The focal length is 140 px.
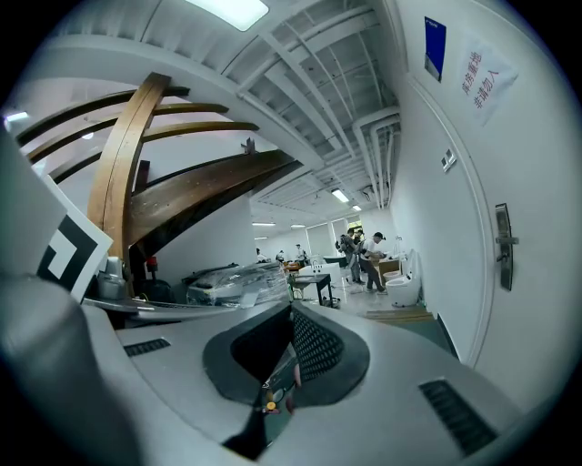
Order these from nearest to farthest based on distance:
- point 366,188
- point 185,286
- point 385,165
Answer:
point 185,286, point 385,165, point 366,188

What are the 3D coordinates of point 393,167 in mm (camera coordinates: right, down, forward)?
(1940, -1286, 2138)

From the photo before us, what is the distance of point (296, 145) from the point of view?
1449 mm

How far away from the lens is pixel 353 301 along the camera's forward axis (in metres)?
2.612

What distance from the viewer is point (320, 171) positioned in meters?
2.107

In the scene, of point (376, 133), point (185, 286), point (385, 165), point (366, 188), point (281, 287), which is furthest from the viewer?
point (366, 188)

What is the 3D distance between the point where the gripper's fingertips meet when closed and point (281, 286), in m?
1.005

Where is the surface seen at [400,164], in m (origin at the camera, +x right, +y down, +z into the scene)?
(1.656, -1.066, 1.648)

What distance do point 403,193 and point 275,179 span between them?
7.729 ft

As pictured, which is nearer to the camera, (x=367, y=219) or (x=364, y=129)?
(x=364, y=129)

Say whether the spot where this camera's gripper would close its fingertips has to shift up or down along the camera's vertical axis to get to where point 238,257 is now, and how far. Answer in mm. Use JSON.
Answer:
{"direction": "down", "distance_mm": 325}

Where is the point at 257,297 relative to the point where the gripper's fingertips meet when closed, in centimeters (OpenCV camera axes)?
(-20.3, 33.2, 67.1)

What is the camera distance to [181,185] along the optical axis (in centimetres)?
58.8

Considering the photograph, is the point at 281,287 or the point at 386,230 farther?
the point at 386,230

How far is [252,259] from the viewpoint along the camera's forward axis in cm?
234.7

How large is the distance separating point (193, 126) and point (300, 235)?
14.584 ft

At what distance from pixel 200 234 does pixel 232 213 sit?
2.213ft

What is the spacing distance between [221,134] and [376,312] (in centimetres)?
451.2

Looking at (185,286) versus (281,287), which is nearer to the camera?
(281,287)

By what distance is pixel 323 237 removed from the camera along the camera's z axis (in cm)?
471.6

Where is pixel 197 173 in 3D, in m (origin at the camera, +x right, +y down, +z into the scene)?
(-0.550, -0.352, 0.668)

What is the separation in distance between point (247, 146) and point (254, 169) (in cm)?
241.1

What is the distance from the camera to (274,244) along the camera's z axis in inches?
198.11

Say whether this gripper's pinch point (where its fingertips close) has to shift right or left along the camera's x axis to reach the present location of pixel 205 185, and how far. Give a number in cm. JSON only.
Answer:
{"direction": "left", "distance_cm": 50.0}

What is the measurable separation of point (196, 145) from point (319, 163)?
2.133 meters

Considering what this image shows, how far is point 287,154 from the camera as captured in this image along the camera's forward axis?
159.1 cm

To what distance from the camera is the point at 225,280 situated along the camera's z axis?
28.53 inches
